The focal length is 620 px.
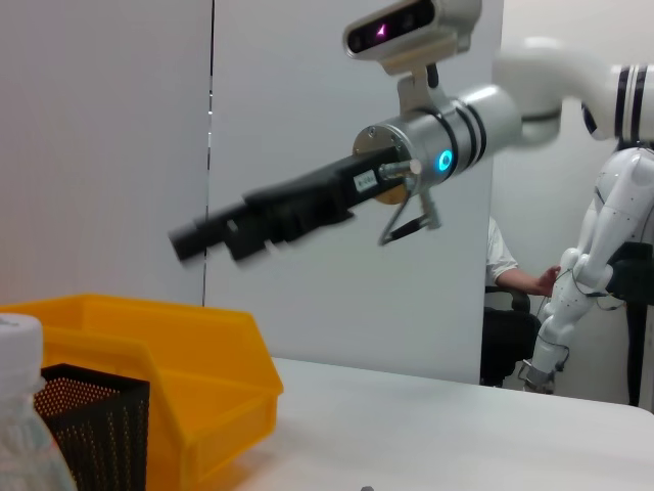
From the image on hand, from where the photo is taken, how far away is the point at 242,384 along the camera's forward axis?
1.715ft

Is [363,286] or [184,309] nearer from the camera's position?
[184,309]

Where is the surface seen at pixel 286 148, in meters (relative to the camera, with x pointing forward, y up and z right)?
(0.854, 0.137, -0.046)

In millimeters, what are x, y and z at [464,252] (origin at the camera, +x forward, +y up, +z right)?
(800, -5, 185)

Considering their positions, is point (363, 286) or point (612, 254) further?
point (612, 254)

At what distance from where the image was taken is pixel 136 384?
35.9 centimetres

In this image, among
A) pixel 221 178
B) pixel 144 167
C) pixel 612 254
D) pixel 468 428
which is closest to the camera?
pixel 468 428

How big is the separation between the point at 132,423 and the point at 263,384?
18.4cm

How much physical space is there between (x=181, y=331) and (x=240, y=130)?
403 mm

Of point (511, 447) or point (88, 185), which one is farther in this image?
point (88, 185)

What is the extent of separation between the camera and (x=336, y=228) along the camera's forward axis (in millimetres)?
843

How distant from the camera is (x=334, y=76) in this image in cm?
82.8

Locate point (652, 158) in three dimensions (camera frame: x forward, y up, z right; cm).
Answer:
(180.7, 25.9, 95.5)

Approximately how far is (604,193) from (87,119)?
1673 millimetres

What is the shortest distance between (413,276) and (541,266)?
167.6 cm

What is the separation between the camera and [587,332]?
7.618ft

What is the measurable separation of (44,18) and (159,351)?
336 mm

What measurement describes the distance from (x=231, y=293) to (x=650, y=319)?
71.46 inches

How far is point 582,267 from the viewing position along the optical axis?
71.69 inches

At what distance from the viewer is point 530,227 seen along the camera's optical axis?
2340 mm

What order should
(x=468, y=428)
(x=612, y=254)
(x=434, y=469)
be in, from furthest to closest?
(x=612, y=254) → (x=468, y=428) → (x=434, y=469)

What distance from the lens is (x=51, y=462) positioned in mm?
179

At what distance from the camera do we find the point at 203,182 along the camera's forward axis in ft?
2.913
